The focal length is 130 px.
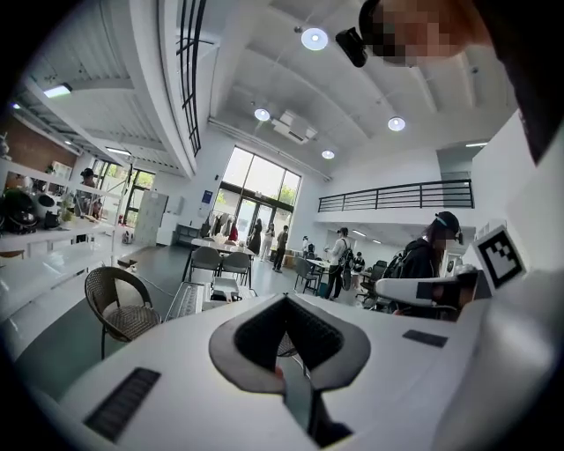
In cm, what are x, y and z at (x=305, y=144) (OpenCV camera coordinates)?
(96.6, -396.5, 568.1)

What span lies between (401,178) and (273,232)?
509.2 centimetres

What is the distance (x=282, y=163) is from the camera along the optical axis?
5.784 metres

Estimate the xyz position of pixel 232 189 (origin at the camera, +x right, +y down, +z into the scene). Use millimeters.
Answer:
(-2100, -1504, 5003)

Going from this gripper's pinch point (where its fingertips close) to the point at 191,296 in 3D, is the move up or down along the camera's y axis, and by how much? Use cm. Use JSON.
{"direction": "down", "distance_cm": 42.1}

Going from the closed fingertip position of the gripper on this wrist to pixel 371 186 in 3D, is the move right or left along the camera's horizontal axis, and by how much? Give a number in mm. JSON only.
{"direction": "right", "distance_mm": 3261}

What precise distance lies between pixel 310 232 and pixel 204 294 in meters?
5.893

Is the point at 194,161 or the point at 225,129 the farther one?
the point at 225,129

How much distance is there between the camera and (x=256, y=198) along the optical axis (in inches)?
215.80

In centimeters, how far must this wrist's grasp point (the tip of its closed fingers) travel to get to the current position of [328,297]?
308.7

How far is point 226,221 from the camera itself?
457.3cm

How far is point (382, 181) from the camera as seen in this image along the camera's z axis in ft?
13.377

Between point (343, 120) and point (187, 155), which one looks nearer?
point (187, 155)

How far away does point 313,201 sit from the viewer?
254.37 inches

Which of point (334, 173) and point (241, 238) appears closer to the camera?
point (241, 238)

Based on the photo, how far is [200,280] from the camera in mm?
2191

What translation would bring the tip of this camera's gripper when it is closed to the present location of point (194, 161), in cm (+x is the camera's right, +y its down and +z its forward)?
(-282.6, -210.8, 332.6)

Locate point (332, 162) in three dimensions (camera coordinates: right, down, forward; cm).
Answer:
(247.0, -337.4, 629.5)

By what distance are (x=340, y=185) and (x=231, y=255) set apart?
5.555m

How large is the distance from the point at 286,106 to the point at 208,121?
120.46 inches

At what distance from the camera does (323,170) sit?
20.976 ft

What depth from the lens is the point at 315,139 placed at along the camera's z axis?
5276 millimetres

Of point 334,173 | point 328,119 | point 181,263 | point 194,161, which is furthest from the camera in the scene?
point 334,173

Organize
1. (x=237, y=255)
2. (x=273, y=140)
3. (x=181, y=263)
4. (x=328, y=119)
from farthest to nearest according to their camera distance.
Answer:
1. (x=273, y=140)
2. (x=328, y=119)
3. (x=181, y=263)
4. (x=237, y=255)

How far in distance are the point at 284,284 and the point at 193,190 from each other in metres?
4.401

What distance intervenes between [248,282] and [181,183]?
4180mm

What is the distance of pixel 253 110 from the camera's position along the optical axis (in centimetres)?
421.9
